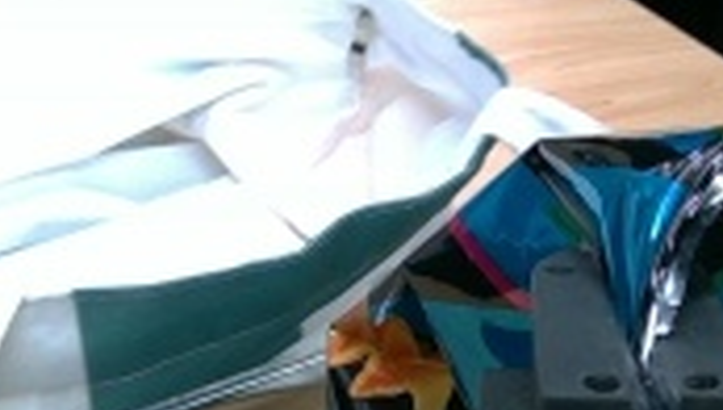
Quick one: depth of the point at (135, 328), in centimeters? Its depth is about 22 cm.
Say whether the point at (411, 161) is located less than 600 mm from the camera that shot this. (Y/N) Y
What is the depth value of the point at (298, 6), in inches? 16 in.
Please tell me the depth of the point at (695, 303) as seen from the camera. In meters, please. Approximately 0.09 m.
